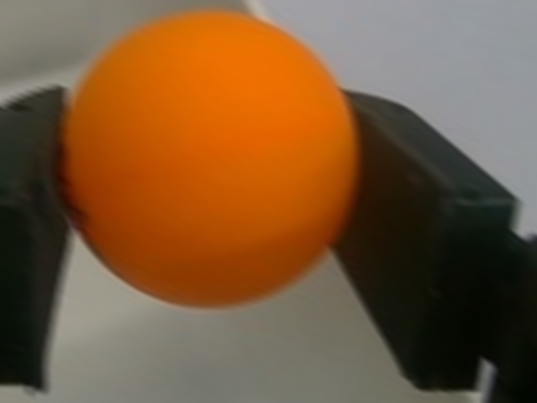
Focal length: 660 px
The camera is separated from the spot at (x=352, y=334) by fifteen centimetres.
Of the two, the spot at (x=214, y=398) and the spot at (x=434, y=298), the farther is the spot at (x=214, y=398).
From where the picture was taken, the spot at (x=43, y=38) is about twenty centimetres away.
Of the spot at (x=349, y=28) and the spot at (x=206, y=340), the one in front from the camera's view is the spot at (x=206, y=340).
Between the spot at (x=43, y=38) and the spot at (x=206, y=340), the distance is eleven centimetres.
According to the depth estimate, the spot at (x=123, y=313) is twenty-one centimetres from the camera.
